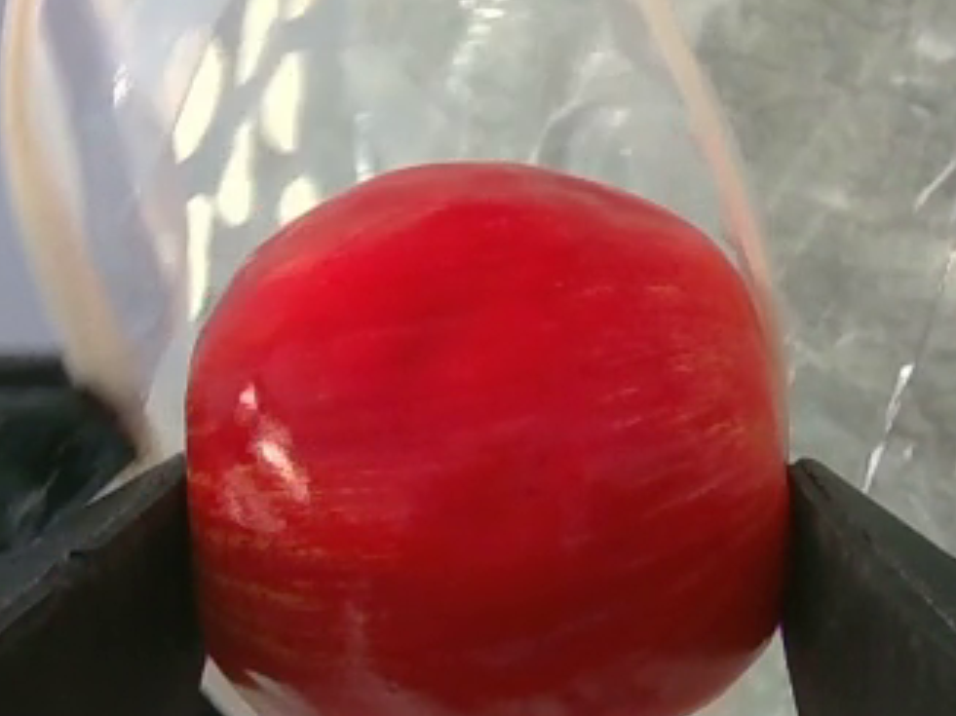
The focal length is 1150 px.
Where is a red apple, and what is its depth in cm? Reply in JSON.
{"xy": [492, 448], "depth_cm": 11.4}
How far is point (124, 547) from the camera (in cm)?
11.4
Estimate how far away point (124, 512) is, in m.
0.119
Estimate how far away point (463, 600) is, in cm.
11.3
